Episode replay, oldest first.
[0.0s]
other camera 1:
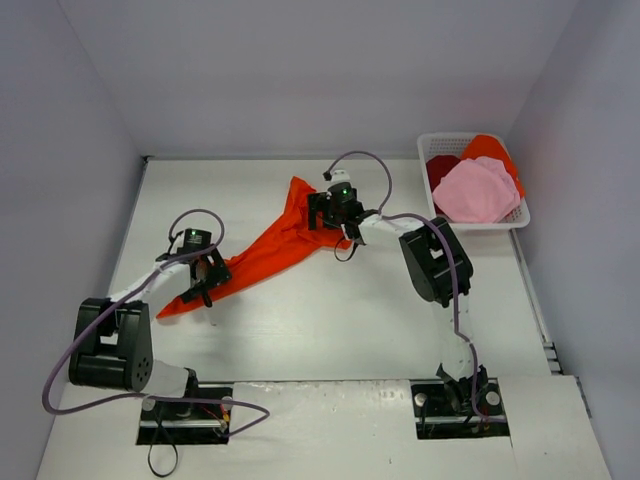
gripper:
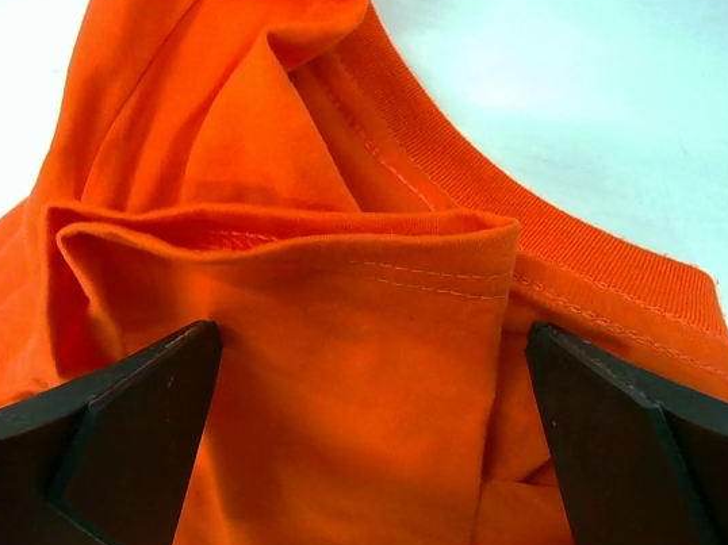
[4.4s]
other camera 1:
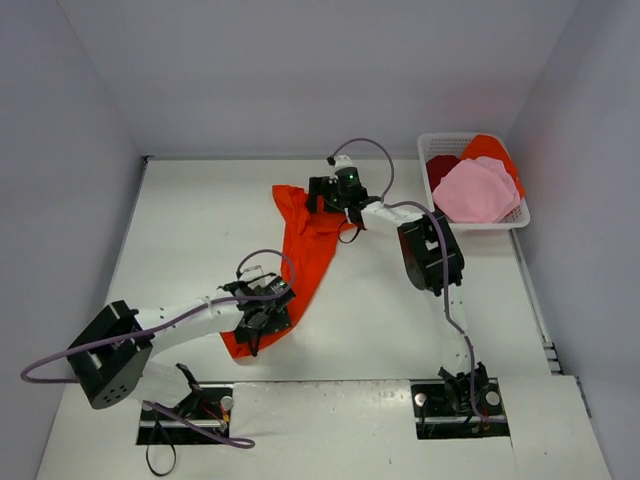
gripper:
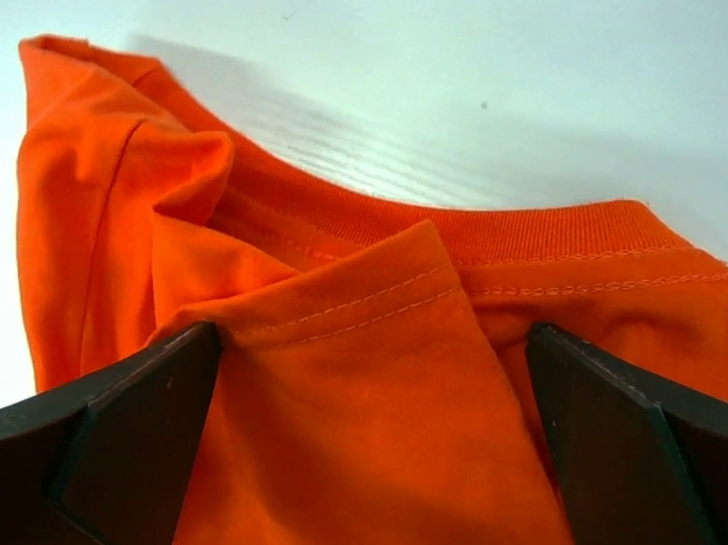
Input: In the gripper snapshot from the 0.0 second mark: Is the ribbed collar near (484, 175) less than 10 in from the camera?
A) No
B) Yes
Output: B
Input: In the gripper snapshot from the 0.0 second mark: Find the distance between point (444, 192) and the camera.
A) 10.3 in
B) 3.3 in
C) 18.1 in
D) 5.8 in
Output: D
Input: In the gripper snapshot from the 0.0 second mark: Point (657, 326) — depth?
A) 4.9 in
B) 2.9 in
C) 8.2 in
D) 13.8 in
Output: A
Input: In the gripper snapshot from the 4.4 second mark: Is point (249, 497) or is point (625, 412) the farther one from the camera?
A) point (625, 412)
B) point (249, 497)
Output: B
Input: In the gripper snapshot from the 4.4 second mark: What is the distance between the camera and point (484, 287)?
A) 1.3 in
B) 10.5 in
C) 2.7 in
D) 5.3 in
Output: D
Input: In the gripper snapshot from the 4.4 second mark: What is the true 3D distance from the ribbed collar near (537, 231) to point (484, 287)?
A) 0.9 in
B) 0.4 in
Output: A
